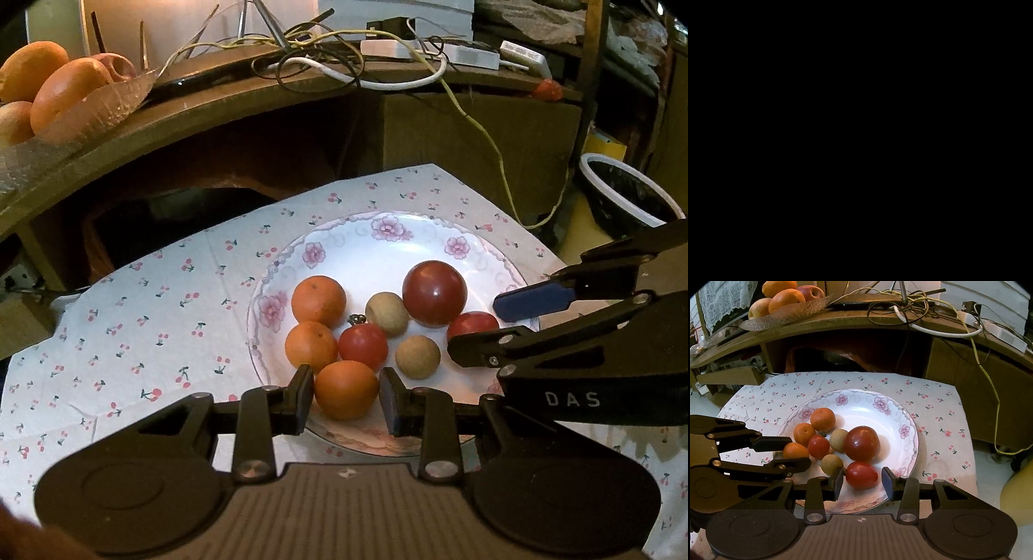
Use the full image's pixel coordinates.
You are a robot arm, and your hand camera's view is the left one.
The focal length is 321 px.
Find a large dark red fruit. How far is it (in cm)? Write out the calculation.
Pixel: (434, 293)
Edges: (410, 270), (457, 316)
Size in the image = sqrt((457 - 410)^2 + (316 - 270)^2) = 66 px
Physical size ≈ 4.1 cm
Depth = focal length * physical size / size in the image = 321 * 4.1 / 66 = 19.9 cm
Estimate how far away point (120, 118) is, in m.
0.203
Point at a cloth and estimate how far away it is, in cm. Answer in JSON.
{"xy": [151, 310], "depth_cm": 23.7}
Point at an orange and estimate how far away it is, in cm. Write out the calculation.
Pixel: (346, 390)
Edges: (346, 360), (346, 421)
Size in the image = 421 - 360 = 61 px
Physical size ≈ 3.1 cm
Depth = focal length * physical size / size in the image = 321 * 3.1 / 61 = 16.3 cm
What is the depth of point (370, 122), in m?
0.327
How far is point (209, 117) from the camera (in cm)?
22.0
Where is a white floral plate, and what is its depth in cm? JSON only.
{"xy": [388, 245], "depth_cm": 24.8}
